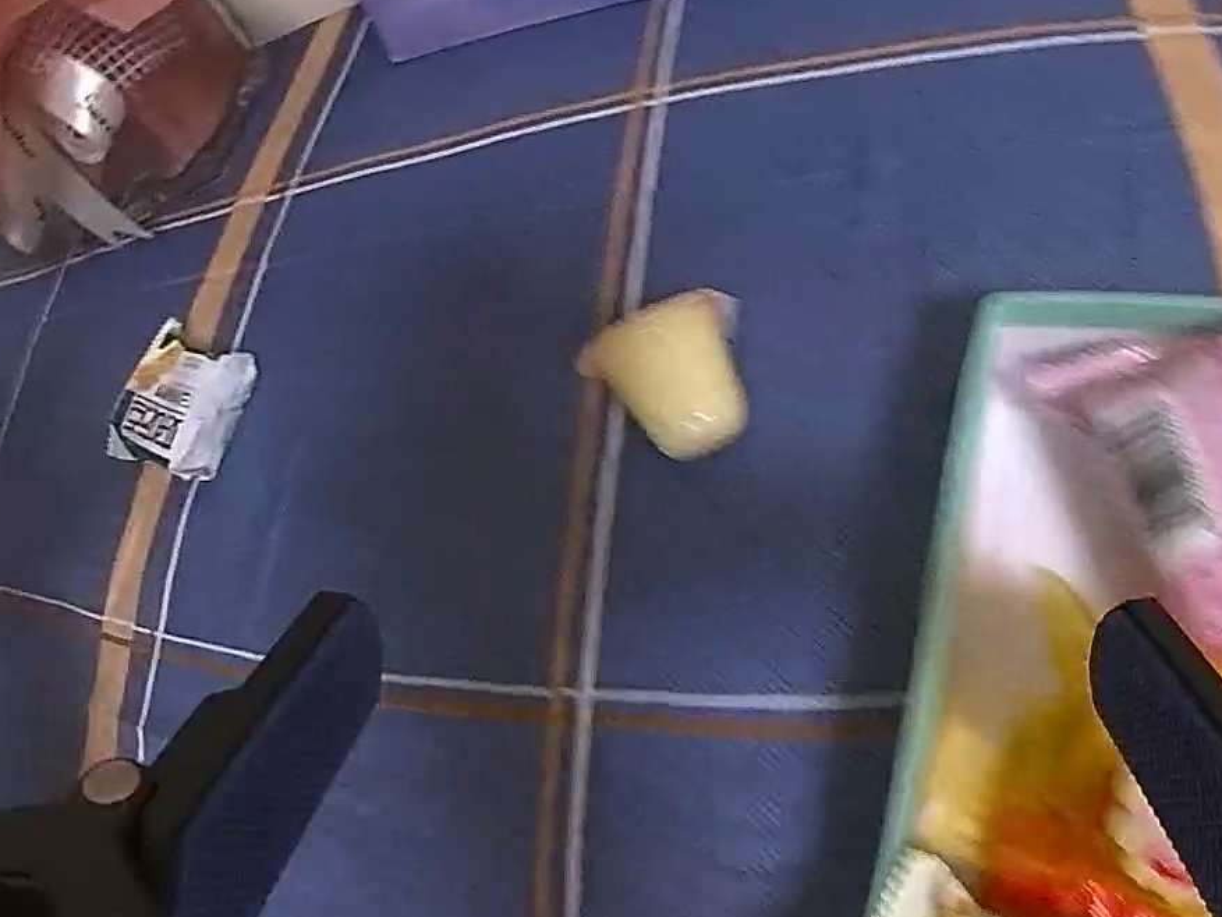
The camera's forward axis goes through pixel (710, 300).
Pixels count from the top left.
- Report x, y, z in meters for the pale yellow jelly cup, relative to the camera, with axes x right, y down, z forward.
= (-0.015, 0.009, 0.228)
